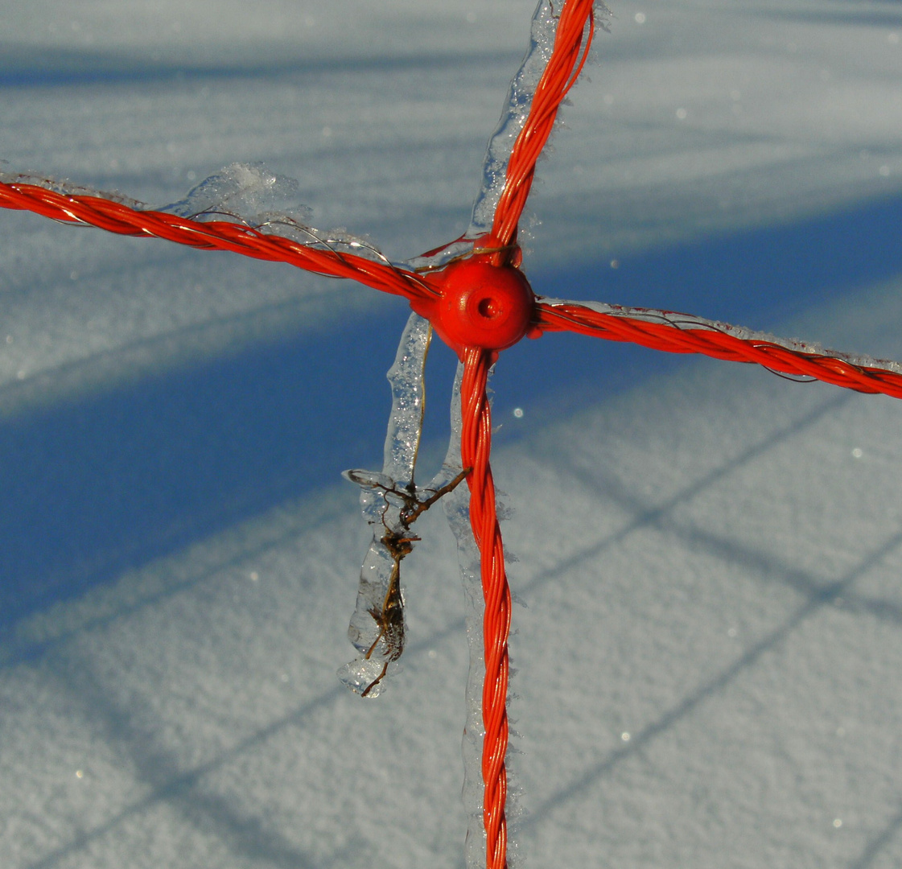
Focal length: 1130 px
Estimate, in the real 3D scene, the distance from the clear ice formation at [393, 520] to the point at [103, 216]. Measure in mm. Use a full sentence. A straight line from the clear ice formation at [393, 520] to the point at [103, 216] would be 44 millimetres long.
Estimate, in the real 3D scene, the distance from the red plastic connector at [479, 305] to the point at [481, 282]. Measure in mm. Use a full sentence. A straight line from the red plastic connector at [479, 305] to the point at [481, 282] would be 2 millimetres long.
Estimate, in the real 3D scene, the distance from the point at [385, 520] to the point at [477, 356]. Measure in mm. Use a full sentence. A straight line from the point at [385, 520] to the point at [477, 356] would be 20 millimetres long.
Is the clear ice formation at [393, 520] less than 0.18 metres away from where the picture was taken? yep
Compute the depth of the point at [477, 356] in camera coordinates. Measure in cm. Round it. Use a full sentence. Looking through the camera, the point at [477, 356] is about 12 centimetres away.
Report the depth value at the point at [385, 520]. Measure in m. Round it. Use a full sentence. The point at [385, 520] appears at a camera distance of 0.12 metres.
